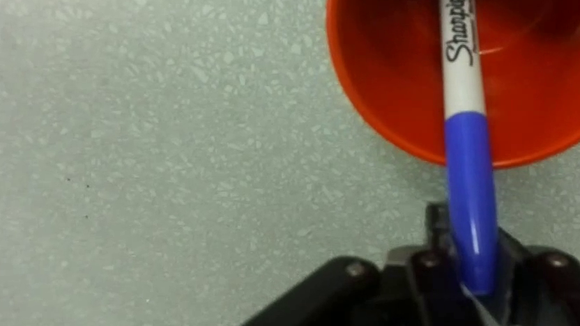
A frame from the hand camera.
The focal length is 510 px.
* **the blue cap camera range (centimeters):** 15
* **the blue cap end-to-end length (centimeters):** 6
* **the white barrel camera depth (centimeters):** 17
* **3D dist the white barrel near column 460, row 47 to the blue cap near column 472, row 200 (centimeters):** 5
